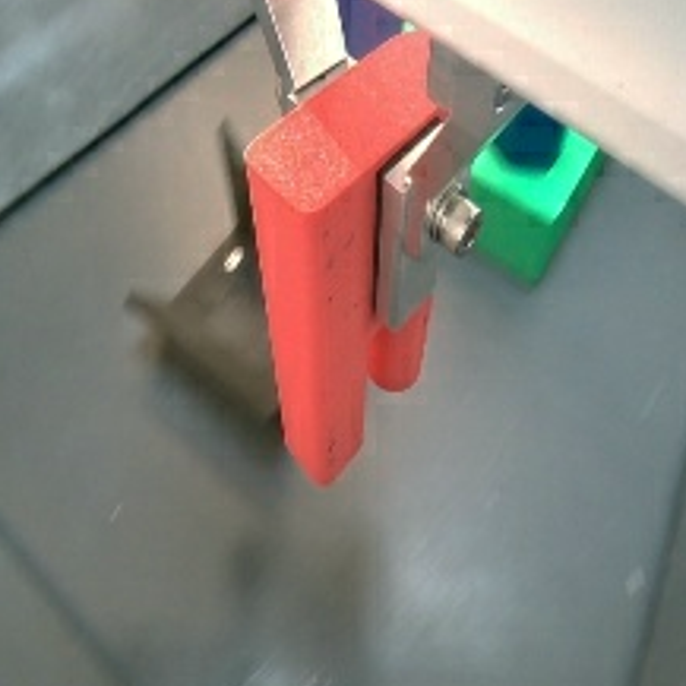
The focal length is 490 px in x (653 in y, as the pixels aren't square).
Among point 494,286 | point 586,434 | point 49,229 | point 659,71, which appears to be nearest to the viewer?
point 659,71

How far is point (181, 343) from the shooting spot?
0.978 feet

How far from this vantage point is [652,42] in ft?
0.20

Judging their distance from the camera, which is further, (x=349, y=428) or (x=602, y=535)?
(x=602, y=535)

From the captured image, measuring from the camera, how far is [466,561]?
0.883 feet

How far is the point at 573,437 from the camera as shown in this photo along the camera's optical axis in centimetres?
30.4

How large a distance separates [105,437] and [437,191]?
268 millimetres

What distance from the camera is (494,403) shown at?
31.7 cm

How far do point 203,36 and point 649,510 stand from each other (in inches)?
19.93

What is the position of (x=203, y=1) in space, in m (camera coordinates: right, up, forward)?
(-0.146, 0.269, 0.519)

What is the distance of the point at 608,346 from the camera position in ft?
1.10

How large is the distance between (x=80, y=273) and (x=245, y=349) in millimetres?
149

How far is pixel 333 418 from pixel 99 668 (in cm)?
17.1

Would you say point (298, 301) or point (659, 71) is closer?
point (659, 71)

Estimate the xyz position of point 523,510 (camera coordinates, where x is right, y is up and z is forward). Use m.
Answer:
(0.104, -0.072, 0.282)

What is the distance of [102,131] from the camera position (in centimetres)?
45.1

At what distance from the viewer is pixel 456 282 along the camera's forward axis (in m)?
0.37

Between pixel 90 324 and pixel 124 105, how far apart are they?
194 mm

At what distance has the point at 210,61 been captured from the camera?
51.7 centimetres

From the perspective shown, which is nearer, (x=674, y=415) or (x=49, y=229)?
(x=674, y=415)

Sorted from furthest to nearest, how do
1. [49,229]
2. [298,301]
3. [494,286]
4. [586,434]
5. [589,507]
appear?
[49,229] → [494,286] → [586,434] → [589,507] → [298,301]

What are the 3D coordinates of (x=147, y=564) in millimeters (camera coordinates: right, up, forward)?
(-109, -92, 270)

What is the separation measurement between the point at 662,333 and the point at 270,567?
0.29 meters
